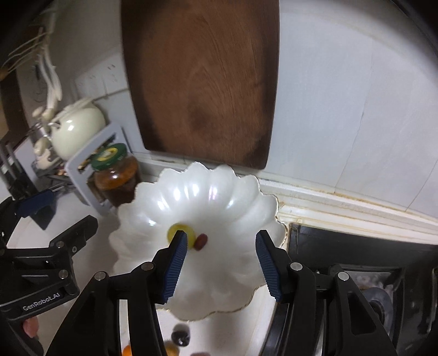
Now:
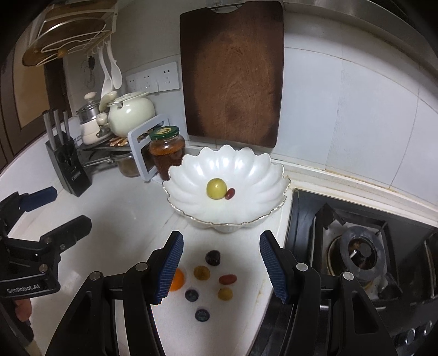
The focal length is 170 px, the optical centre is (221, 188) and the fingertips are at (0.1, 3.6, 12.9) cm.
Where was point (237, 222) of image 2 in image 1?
[209, 294]
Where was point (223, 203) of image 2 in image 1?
[192, 257]
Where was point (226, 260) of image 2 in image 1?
[197, 339]
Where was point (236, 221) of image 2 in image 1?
[209, 291]
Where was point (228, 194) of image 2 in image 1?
[198, 242]
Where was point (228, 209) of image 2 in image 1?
[198, 267]
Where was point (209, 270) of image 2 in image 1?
[177, 348]
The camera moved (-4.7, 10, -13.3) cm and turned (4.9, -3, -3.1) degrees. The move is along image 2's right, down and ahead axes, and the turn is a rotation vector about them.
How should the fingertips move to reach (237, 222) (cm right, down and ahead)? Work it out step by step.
In image 1: (209, 294)
Lens distortion: too large to triangulate
Depth by eye ≈ 34.7 cm
Right of the camera ≈ 3.3 cm
Down from the camera ≈ 7.2 cm
From the fingertips = (right, down, depth) - fingertips = (3.3, 7.2, 34.7) - (0.1, 3.6, 12.9) = (3.2, 3.6, 21.8) cm
Is that point where the fingertips would close? no
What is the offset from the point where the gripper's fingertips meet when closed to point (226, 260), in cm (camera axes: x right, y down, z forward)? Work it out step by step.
In image 1: (197, 339)
Lens distortion: too large to triangulate
Depth by eye ≈ 29.1 cm
Right of the camera ≈ 0.9 cm
Down from the camera ≈ 13.2 cm
From the fingertips = (right, down, depth) - fingertips = (0.9, 13.2, 29.1) - (0.1, 3.6, 12.9) = (0.8, 9.6, 16.2) cm
Is that point where the fingertips would close? no
